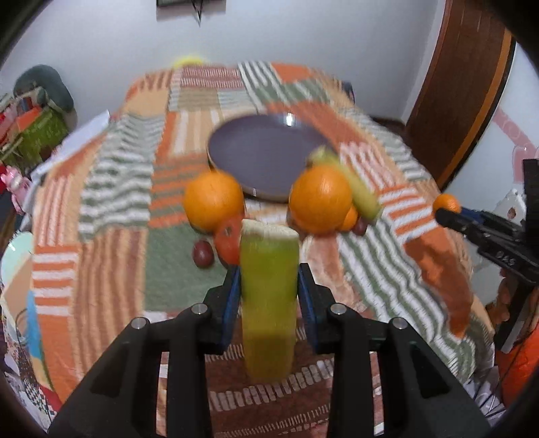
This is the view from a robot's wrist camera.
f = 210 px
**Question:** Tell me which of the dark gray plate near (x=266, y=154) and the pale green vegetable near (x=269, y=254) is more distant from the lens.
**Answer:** the dark gray plate

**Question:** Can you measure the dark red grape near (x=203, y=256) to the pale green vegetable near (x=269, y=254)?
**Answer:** 0.103 metres

